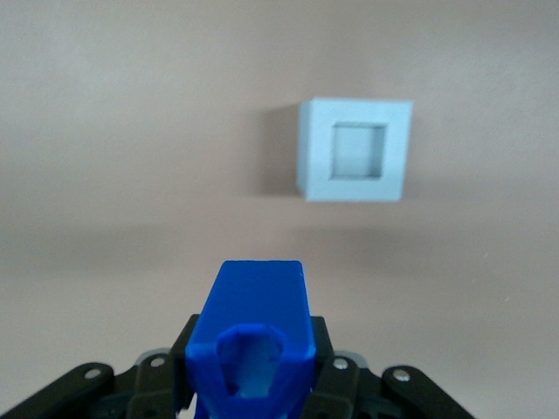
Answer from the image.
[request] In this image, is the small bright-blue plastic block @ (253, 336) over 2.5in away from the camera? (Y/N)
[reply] Y
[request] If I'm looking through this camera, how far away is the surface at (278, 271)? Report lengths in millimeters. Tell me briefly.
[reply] Along the camera's viewing axis, the surface at (278, 271) is 180mm out.
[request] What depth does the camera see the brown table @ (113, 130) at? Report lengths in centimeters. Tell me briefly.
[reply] In this image, the depth of the brown table @ (113, 130) is roughly 35.4cm.
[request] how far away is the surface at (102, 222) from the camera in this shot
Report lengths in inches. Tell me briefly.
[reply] The surface at (102, 222) lies at roughly 14.9in from the camera.
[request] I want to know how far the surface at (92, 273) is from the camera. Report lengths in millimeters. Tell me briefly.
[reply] The surface at (92, 273) sits 392mm from the camera.
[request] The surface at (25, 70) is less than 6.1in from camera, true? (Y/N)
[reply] N
